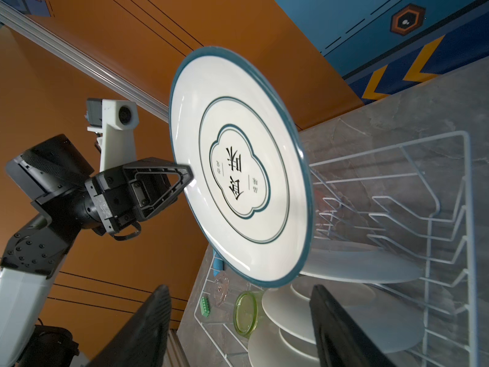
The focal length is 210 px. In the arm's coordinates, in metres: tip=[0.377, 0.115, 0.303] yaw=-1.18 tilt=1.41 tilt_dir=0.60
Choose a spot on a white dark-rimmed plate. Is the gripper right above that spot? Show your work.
White dark-rimmed plate: at (240, 165)
Where the gripper would land: (459, 364)
Offset right in the image ≈ -0.009 m
Offset up in the image ≈ 0.101 m
Image right, in the arm's axes = (cos(yaw), sin(yaw)) = (cos(-1.18), sin(-1.18)) = (0.381, -0.925)
Image up, in the arm's axes = (-sin(yaw), cos(yaw)) = (0.925, 0.381)
Move = offset right × image right + offset up × image up = -0.009 × (0.381, -0.925) + 0.101 × (0.925, 0.381) = (0.090, 0.047) m
New position = tip + move = (0.377, 0.115) + (0.090, 0.047) = (0.467, 0.162) m
Length of the move = √(0.090² + 0.047²) = 0.102 m
Lined up (within 0.02 m)? 0.102 ≥ 0.02, so no
